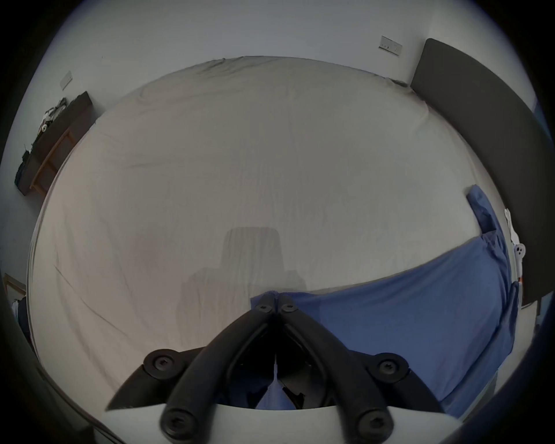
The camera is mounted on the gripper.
[INFO] the spot at pixel (255, 321) camera depth: 7.5 centimetres
[INFO] lens-to-spot at pixel (413, 245) distance: 14.8 centimetres
[INFO] the spot at pixel (151, 136) distance to camera: 22.4 centimetres
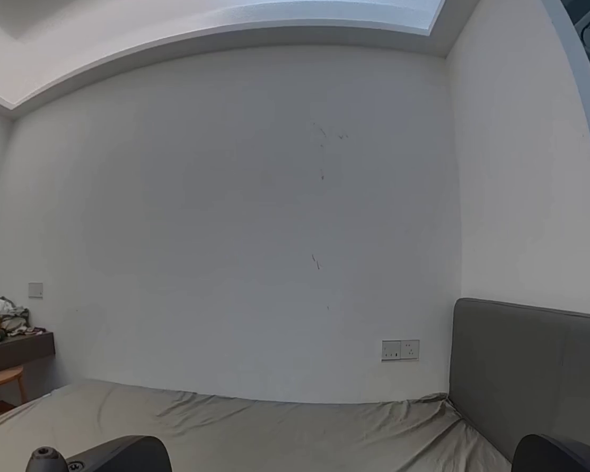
[INFO] the spot at pixel (178, 213) camera depth: 143.4 centimetres
[INFO] lens-to-spot at pixel (293, 195) distance: 138.5 centimetres
[INFO] the spot at pixel (458, 181) distance to camera: 131.3 centimetres
